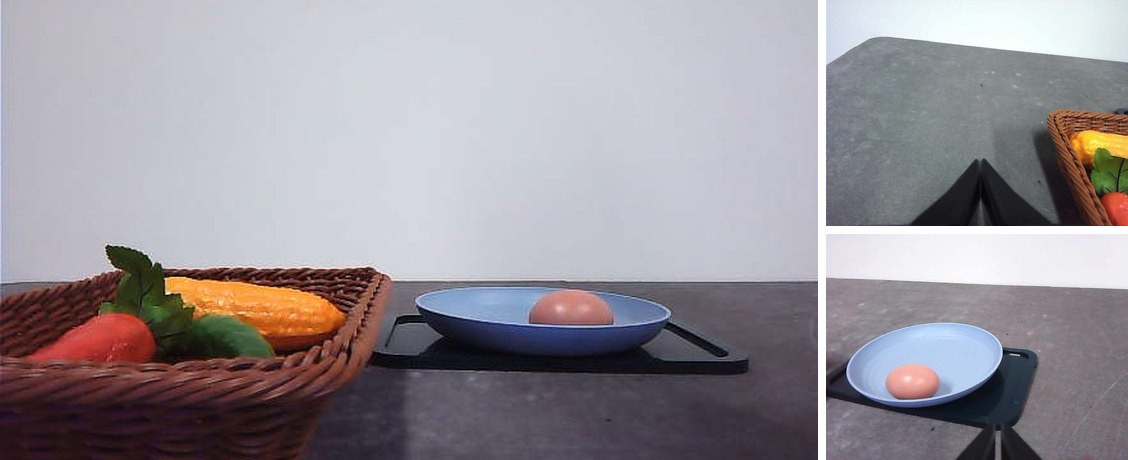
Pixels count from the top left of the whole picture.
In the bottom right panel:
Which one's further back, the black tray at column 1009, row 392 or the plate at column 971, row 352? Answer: The plate.
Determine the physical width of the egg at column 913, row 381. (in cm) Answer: Around 4.1 cm.
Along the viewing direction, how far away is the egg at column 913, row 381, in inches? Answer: Around 11.3 in.
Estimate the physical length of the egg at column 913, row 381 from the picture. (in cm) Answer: Around 5.9 cm.
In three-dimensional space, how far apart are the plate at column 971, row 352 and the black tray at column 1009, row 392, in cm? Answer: Around 10.4 cm.
